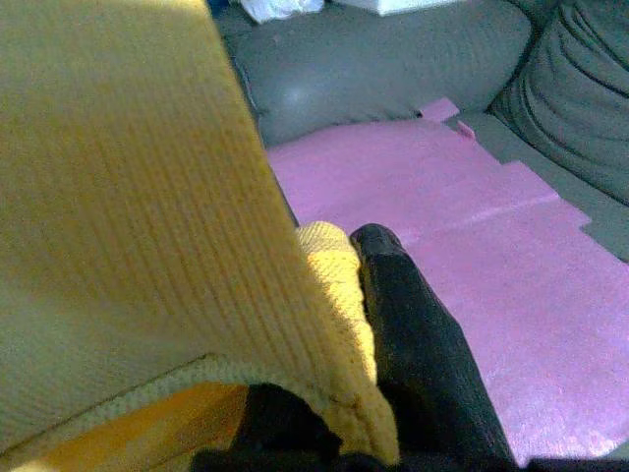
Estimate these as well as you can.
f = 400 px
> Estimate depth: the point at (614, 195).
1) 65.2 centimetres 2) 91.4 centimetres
1
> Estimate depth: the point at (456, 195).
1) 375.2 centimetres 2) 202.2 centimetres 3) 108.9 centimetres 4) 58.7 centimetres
4
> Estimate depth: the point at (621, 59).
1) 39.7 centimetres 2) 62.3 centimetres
2
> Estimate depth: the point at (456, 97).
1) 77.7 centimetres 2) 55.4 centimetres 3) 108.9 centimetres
1
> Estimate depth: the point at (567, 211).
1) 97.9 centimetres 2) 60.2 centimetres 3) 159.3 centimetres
2
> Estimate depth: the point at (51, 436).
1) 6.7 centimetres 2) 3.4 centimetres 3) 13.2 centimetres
1
